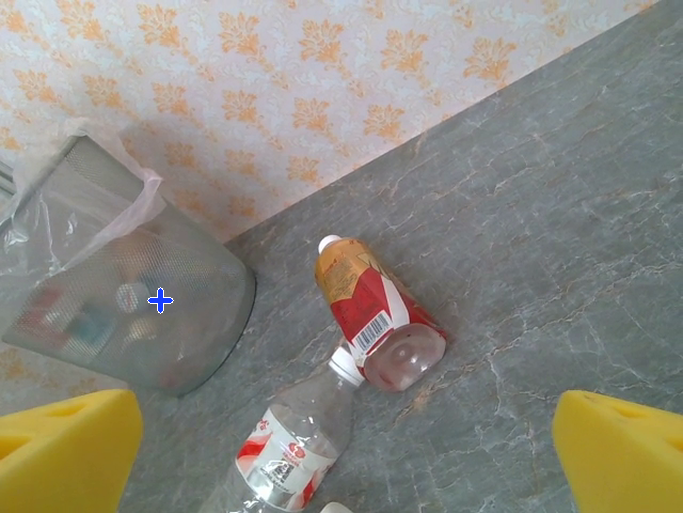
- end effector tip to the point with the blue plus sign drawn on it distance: 0.427 meters
